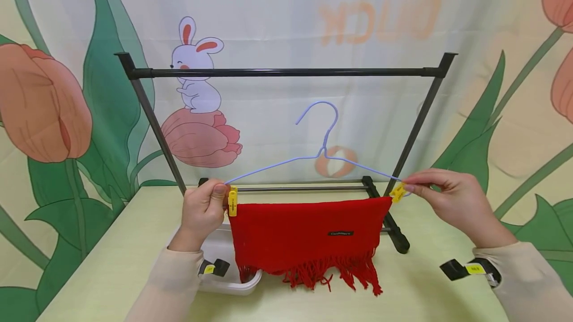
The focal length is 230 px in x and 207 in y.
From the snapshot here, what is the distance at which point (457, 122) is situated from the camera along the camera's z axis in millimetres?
647

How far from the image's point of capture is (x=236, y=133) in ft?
2.257

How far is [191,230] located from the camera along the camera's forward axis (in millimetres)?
356

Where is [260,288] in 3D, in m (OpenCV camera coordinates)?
(-0.057, 0.304, 0.499)

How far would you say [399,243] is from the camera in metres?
0.582

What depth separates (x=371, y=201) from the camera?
451mm

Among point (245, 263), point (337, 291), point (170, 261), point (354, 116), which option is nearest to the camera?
point (170, 261)

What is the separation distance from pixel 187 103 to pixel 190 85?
61 millimetres

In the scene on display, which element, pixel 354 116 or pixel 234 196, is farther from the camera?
pixel 354 116

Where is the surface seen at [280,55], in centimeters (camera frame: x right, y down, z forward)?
(-1.5, -28.2, 55.2)

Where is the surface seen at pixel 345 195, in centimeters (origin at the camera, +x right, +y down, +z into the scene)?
(18.6, 11.9, 72.5)

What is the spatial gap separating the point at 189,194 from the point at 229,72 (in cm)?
37.3

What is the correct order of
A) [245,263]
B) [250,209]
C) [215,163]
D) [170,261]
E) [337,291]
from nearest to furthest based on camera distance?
[170,261] < [250,209] < [245,263] < [337,291] < [215,163]

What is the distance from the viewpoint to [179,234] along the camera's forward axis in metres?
0.370

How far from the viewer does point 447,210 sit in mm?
340

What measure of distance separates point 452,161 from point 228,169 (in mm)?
688

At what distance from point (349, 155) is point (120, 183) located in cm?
73.7

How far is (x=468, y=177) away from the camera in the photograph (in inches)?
13.48

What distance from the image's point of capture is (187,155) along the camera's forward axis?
0.746 m

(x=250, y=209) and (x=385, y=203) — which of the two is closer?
(x=250, y=209)

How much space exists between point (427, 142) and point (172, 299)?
2.504 feet

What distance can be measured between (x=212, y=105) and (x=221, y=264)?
1.444 ft

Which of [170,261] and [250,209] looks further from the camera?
[250,209]
